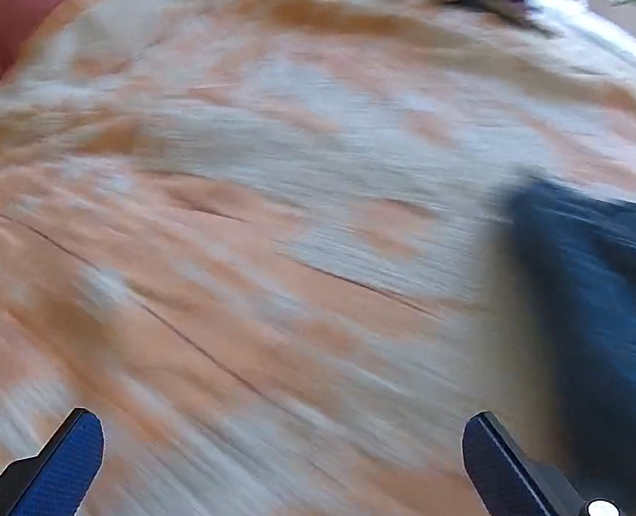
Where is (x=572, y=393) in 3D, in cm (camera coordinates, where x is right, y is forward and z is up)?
(10.7, 15.9, -5.3)

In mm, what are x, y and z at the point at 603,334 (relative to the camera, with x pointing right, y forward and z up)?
(126, 166, -31)

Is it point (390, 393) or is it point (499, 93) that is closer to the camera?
point (390, 393)

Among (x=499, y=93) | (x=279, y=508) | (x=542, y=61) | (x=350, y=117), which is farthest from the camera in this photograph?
(x=542, y=61)

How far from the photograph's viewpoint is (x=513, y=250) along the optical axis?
0.846 feet

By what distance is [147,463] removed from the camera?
126 millimetres

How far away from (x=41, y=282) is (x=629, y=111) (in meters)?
0.731

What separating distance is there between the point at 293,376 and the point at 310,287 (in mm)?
49

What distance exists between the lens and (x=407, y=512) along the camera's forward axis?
13.8 centimetres

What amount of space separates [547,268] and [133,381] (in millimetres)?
189

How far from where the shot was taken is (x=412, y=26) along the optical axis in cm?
45.6

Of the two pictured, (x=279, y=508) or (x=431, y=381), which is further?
(x=431, y=381)

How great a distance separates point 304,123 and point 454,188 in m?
0.110

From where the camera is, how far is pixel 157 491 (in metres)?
0.121

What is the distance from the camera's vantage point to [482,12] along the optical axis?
685mm

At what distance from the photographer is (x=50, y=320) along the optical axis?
0.498 ft

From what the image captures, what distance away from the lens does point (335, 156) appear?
282 millimetres

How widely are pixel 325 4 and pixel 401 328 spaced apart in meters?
0.389

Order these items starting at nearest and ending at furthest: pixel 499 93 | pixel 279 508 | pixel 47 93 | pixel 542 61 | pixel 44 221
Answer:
1. pixel 279 508
2. pixel 44 221
3. pixel 47 93
4. pixel 499 93
5. pixel 542 61

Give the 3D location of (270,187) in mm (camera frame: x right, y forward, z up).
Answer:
(-27, 252, 40)

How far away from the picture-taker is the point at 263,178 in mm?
256

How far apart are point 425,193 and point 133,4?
0.879 feet
